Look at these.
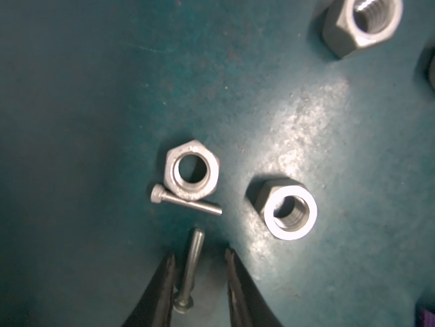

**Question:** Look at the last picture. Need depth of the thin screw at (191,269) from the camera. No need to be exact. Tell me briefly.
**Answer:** Roughly 9 centimetres from the viewpoint.

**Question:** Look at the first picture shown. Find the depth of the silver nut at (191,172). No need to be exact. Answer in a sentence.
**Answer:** Its depth is about 9 centimetres.

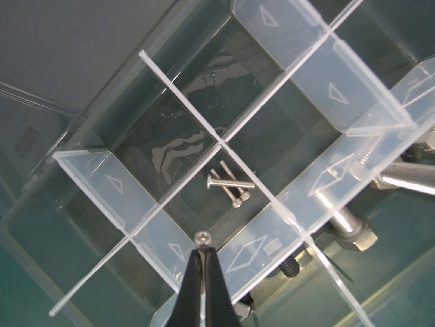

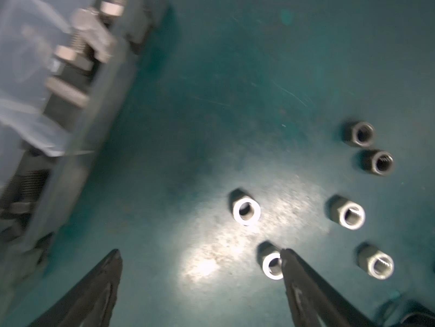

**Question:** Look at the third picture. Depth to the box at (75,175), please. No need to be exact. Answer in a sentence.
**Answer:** It's about 14 centimetres away.

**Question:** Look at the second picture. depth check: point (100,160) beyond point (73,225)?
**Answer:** no

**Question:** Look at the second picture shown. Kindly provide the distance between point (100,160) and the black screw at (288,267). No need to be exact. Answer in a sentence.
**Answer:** They're about 16 centimetres apart.

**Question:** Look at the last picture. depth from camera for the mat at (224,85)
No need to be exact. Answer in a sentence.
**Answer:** Its depth is about 17 centimetres.

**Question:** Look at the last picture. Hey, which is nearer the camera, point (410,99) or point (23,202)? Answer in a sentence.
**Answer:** Point (23,202) is nearer.

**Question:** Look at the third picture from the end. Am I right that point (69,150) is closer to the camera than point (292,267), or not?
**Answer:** yes

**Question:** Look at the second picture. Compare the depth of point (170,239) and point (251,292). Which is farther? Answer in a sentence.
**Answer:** That would be point (251,292).

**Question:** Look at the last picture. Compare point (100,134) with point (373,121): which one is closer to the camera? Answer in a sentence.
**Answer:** Point (100,134) is nearer.

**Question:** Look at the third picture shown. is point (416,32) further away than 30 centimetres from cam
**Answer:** no

